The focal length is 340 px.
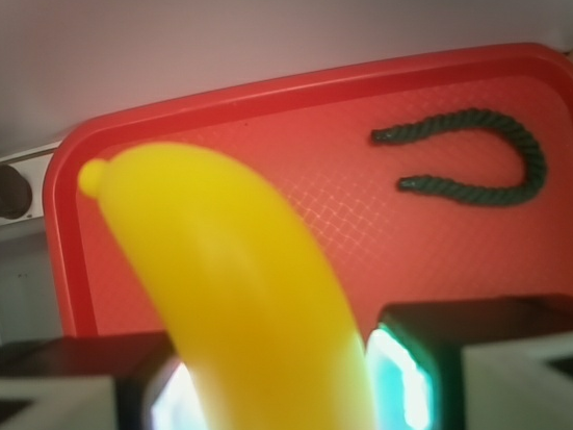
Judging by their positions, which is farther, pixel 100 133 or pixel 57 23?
pixel 100 133

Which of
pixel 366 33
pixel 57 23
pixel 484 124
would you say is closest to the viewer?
pixel 57 23

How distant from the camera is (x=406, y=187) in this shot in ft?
0.78

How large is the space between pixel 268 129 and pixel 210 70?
56 millimetres

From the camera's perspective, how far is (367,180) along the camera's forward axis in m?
0.24

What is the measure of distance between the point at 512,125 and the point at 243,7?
0.636 ft

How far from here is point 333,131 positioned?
24.7cm

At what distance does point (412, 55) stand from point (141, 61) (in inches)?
6.95

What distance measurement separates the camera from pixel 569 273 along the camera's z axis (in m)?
0.23

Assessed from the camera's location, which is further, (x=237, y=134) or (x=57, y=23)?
(x=237, y=134)

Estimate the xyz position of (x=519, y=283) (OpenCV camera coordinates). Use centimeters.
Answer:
(16.8, 4.9, 23.6)

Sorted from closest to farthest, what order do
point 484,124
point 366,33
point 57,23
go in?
point 57,23
point 366,33
point 484,124

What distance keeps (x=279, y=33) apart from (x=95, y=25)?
94mm

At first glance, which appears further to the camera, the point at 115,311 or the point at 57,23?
the point at 115,311

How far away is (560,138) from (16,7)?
0.34m

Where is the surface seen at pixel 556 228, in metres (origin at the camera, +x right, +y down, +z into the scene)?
(0.198, 0.009, 0.238)

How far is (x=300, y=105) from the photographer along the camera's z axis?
247 mm

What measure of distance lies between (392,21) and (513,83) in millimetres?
118

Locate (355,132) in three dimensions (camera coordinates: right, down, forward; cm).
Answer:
(4.9, -5.9, 24.7)

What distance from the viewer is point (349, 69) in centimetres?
23.9

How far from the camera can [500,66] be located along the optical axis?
0.24 metres

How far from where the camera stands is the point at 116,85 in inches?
8.35

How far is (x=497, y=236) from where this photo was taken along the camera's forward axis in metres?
0.24
